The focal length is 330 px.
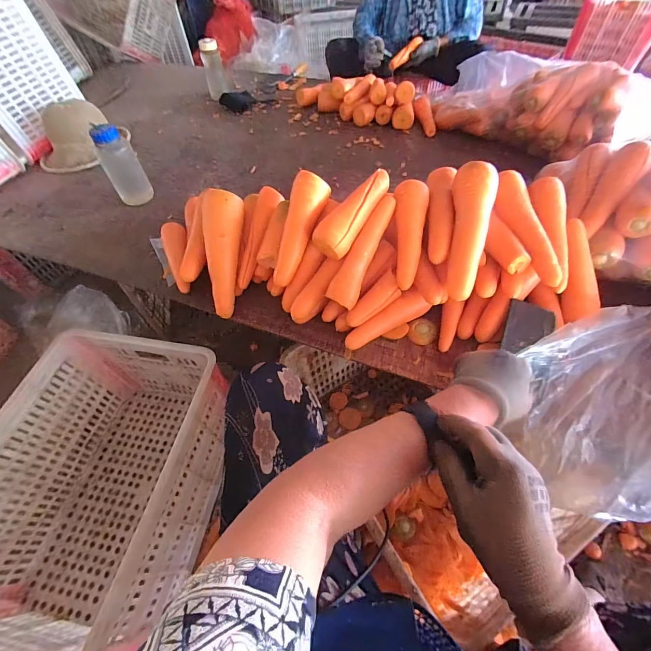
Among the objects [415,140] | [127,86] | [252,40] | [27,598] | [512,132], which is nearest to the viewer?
[27,598]

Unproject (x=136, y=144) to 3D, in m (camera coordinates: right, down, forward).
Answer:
(-0.587, -0.562, 1.011)

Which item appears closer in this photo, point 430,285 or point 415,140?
point 430,285

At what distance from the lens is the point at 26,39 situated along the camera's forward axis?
90.7 cm

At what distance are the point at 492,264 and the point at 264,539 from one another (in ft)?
1.705

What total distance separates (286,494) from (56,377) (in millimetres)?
668

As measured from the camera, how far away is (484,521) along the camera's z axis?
0.256m

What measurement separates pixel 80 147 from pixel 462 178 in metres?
1.097

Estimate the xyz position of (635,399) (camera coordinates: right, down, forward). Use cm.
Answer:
(46.6, 11.1, 49.0)

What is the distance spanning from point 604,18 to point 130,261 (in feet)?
7.020

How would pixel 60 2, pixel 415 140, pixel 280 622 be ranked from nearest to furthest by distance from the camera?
pixel 280 622 < pixel 415 140 < pixel 60 2

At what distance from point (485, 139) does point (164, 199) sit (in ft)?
3.056

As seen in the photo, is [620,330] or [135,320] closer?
[620,330]

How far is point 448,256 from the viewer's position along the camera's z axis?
0.524 m

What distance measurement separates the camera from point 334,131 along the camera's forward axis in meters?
1.034

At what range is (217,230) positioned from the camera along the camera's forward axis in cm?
58.8

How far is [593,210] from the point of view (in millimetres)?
550

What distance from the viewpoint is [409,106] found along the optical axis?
99.3cm

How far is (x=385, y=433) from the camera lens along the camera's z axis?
0.317 m

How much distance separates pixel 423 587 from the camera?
0.580m

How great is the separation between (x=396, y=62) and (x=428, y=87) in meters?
0.288

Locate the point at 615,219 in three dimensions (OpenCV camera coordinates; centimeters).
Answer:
(47.6, -17.4, 53.5)

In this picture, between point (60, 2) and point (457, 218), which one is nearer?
point (457, 218)
